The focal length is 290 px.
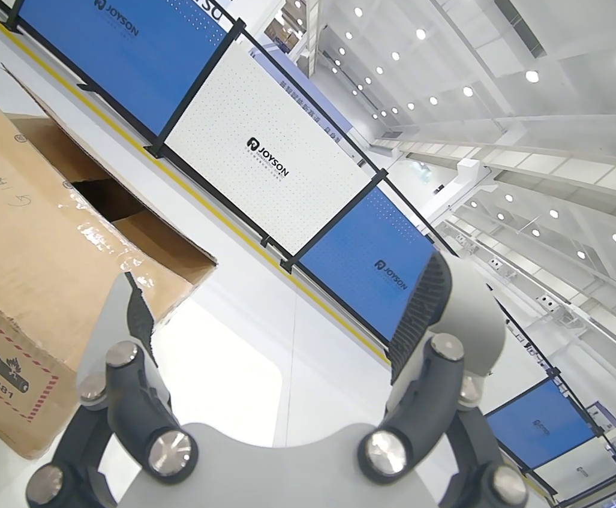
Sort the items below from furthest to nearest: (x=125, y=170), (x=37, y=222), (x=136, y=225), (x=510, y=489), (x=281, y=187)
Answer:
(x=281, y=187), (x=125, y=170), (x=136, y=225), (x=37, y=222), (x=510, y=489)

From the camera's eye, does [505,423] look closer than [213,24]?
No

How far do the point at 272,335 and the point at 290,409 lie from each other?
0.425 m

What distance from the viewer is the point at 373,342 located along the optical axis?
9.300 feet

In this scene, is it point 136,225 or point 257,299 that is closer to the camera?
point 136,225

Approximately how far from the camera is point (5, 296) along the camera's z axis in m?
0.184

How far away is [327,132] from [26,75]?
2091mm

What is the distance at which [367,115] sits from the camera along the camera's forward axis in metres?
6.614

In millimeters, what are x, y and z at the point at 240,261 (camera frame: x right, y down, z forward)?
(-497, 87, 2066)

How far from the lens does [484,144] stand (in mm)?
6141

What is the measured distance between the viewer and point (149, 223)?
0.364 m

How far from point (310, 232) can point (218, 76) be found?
143.7 cm

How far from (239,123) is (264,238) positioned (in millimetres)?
983

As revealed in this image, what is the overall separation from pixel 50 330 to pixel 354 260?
2495mm

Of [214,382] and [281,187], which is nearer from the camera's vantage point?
[214,382]

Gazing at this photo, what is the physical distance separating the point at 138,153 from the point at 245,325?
4.983 ft

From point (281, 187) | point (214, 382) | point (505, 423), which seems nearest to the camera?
point (214, 382)

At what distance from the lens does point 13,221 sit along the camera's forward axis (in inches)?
8.45

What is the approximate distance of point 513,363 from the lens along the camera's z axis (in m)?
2.917

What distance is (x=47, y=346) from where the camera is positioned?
0.189 metres

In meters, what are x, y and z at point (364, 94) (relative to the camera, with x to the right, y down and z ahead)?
(1.250, -3.544, 6.438)

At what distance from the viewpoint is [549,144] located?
5378 mm

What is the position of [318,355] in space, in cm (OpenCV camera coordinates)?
(5.3, 69.9, 195.0)
